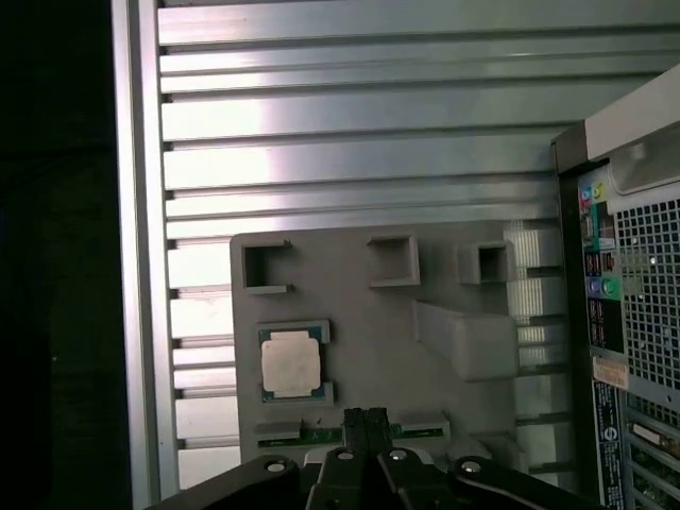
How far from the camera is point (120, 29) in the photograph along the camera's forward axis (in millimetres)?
340

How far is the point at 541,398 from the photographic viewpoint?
1.111ft

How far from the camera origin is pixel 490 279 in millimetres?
323

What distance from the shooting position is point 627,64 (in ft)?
1.139

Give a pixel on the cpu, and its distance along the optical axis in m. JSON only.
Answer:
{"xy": [290, 360], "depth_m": 0.314}

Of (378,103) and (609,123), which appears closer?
(609,123)

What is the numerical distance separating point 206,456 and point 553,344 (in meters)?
0.293

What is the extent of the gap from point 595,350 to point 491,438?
10.4cm

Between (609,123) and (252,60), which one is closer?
(609,123)

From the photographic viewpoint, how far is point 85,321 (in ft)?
3.814

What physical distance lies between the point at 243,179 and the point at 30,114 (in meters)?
1.175

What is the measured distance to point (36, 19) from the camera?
1156 millimetres

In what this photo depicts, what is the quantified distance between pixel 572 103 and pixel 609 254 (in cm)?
13.6

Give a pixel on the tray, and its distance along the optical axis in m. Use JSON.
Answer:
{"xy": [361, 308], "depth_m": 0.332}

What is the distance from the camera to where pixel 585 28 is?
348 millimetres

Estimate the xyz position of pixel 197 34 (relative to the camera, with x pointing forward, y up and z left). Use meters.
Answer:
(0.343, 0.186, 0.116)

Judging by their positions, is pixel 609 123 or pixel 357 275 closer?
pixel 609 123

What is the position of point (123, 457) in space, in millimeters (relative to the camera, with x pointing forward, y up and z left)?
(1156, -546, 596)

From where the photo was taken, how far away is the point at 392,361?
33.2 cm
